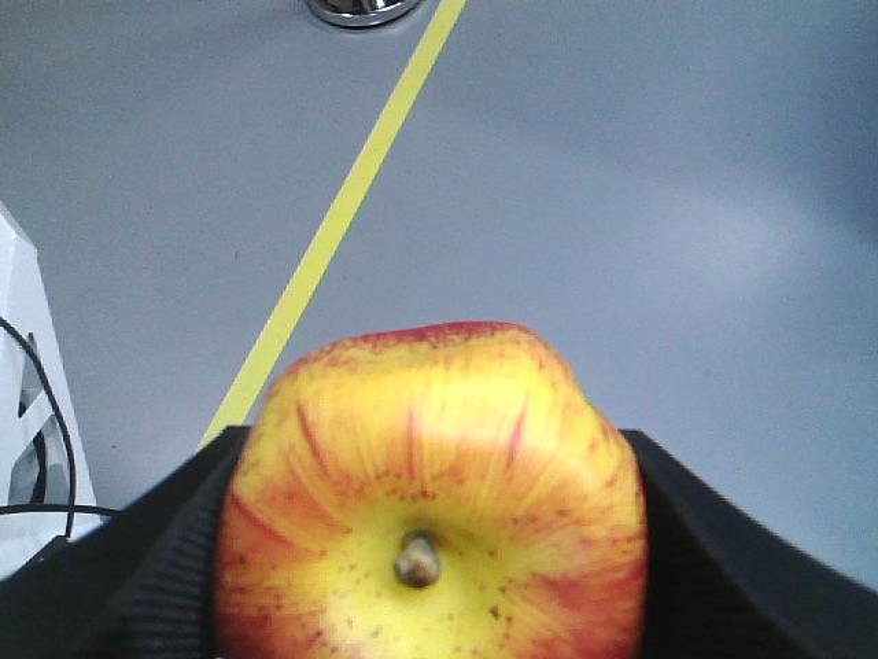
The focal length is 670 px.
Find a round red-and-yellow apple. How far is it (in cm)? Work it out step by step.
Pixel: (434, 501)
Edge pixels: (228, 490), (641, 490)
Apparent size = 641 - 228 = 413 px
Actual size ≈ 5.9 cm
Distance = focal length · actual size / apparent size = 670 · 5.9 / 413 = 9.6 cm
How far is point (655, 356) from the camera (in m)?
1.187
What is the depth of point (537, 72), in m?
1.479
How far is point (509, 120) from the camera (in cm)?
143.8
